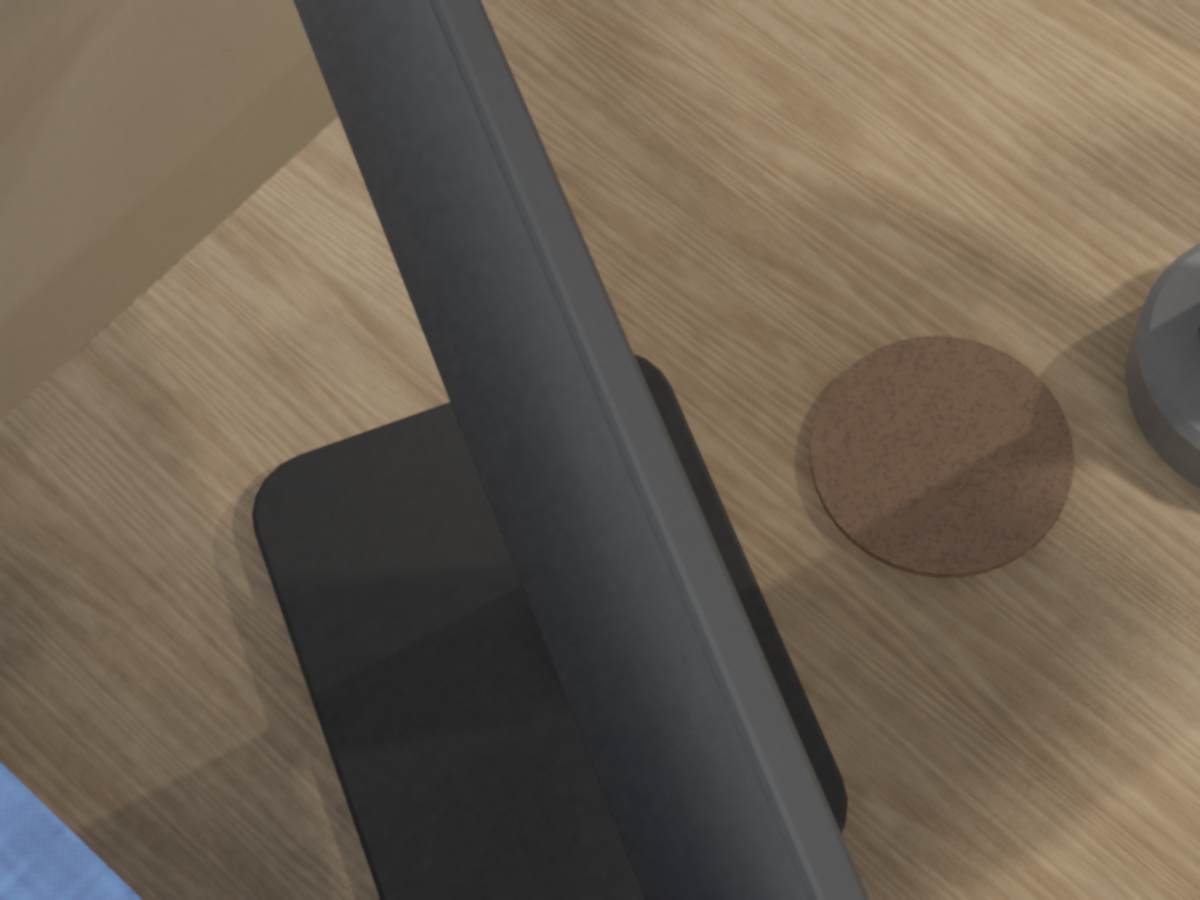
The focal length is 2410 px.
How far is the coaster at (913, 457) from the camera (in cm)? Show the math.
True span ≈ 10.0 cm
Endpoints: (810, 457), (1073, 457)
Apparent span = 1073 - 810 = 263 px
Distance = focal length * true span / apparent span = 2410 * 10.0 / 263 = 91.6 cm
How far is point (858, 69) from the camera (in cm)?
100.5
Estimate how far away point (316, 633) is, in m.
0.897
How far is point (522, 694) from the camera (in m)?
0.884
